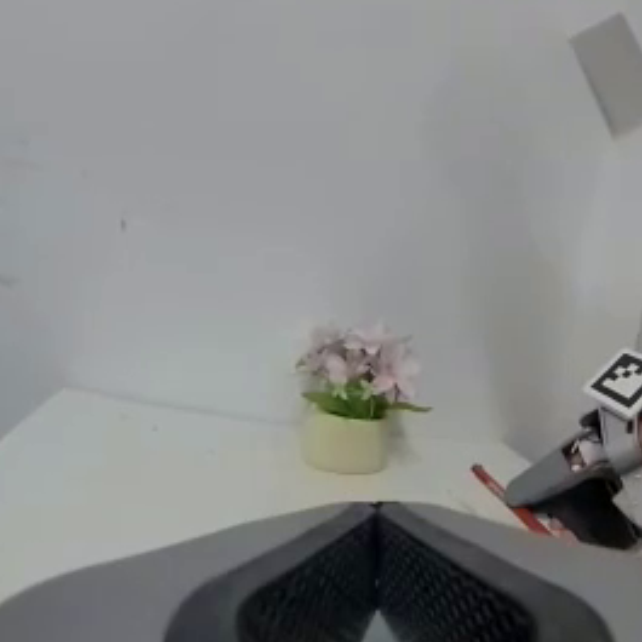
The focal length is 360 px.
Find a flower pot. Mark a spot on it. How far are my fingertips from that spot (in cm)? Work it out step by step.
Where the fingertips would meet: at (402, 483), depth: about 11.0 cm
Flower pot: at (342, 446), depth: about 46.8 cm
Ahead = object depth - fingertip depth = 46.8 - 11.0 = 35.8 cm
Right of the fingertips: about -5.3 cm
Down from the fingertips: about 12.1 cm
Distance = sqrt(ahead^2 + right^2 + down^2) = sqrt(35.8^2 + (-5.3)^2 + 12.1^2) = 38.2 cm
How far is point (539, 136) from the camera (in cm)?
65.8
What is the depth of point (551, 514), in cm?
29.2
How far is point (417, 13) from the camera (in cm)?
55.3
